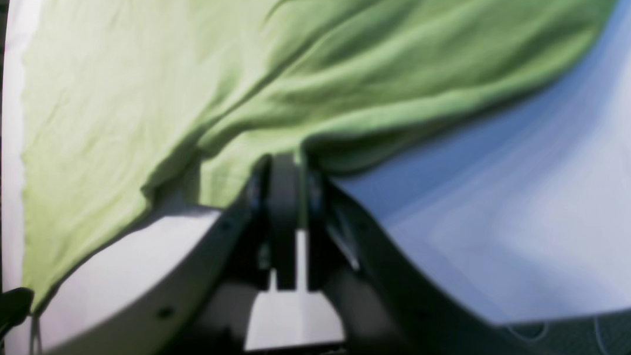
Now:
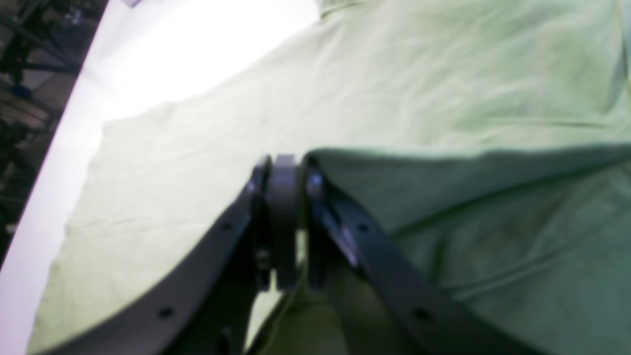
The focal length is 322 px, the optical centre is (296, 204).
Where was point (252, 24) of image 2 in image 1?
out of view
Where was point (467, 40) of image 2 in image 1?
out of view
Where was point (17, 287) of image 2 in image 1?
[12, 238]
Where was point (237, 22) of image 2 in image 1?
out of view
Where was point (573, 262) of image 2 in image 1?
out of view
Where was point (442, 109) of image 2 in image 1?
out of view
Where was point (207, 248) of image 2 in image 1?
on the gripper
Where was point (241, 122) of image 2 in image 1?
out of view
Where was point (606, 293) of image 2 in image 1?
out of view
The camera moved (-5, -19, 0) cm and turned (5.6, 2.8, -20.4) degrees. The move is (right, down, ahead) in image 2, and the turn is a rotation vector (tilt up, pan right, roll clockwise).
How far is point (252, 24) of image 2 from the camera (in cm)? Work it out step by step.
In image 1: out of view, so can't triangulate
Estimated depth ≈ 37.5 cm
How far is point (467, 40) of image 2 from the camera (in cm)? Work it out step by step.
In image 1: out of view, so can't triangulate
Estimated depth ≈ 22.1 cm
